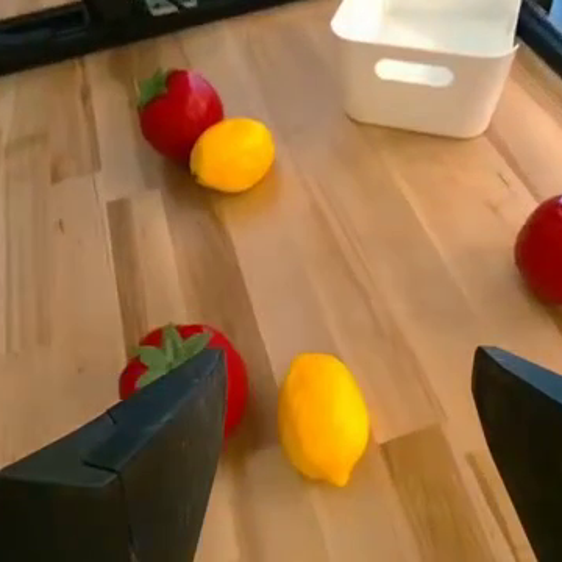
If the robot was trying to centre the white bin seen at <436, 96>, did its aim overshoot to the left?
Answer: yes
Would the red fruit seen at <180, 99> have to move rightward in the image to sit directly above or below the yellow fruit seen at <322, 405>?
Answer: yes
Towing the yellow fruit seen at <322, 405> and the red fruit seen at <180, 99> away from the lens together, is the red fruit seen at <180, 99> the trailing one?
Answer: no
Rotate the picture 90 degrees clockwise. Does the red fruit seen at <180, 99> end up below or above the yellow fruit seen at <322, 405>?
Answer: above
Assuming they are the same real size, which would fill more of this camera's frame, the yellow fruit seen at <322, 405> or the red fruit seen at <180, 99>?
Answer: the yellow fruit
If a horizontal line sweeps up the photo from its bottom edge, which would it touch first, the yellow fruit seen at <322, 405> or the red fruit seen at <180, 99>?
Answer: the yellow fruit
